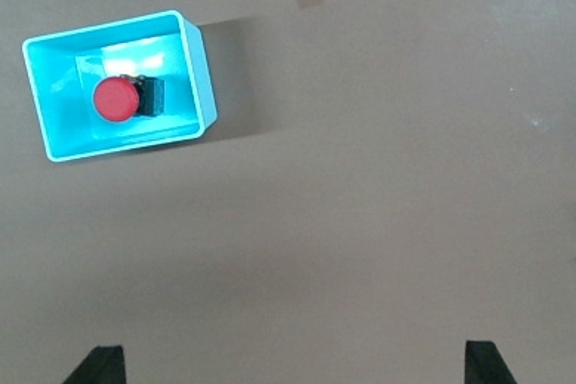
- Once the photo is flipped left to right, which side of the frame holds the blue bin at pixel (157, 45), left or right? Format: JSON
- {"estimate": "right"}
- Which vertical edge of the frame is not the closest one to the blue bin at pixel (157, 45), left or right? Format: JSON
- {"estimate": "right"}
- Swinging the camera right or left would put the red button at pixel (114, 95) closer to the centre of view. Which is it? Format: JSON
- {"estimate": "left"}
